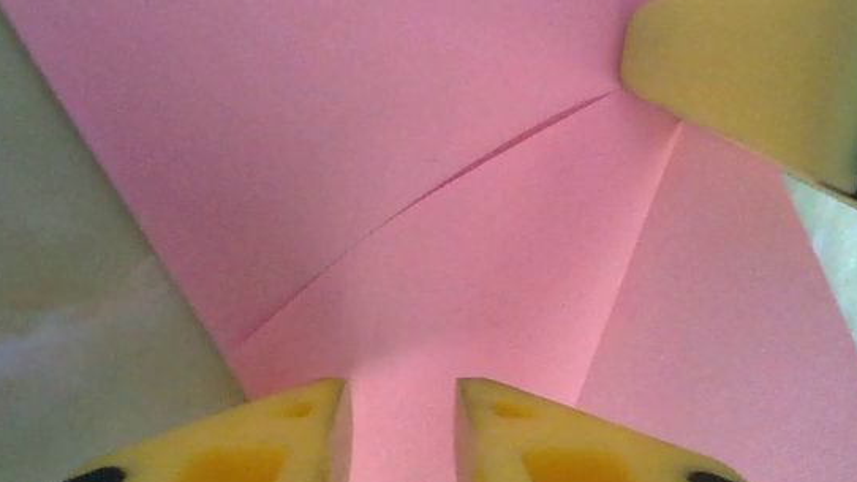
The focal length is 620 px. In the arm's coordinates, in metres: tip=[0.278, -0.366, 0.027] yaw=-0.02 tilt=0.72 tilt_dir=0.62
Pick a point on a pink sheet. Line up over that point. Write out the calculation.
Pink sheet: at (364, 82)
Where the gripper would land: (362, 345)
Error right in the image ≈ 0.000 m
Error up in the image ≈ 0.044 m
Image right, in the arm's axes = (cos(yaw), sin(yaw)) = (cos(-0.02), sin(-0.02)) = (1.000, -0.020)
Image up, in the arm's axes = (-sin(yaw), cos(yaw)) = (0.020, 1.000)
Move = error right × image right + error up × image up = 0.000 × (1.000, -0.020) + 0.044 × (0.020, 1.000) = (0.001, 0.044) m
Goal = tip + move = (0.278, -0.366) + (0.001, 0.044) = (0.279, -0.322) m
Distance to move = √(0.001² + 0.044²) = 0.044 m
Lined up before the move (within 0.02 m)? 0.044 ≥ 0.02, so no
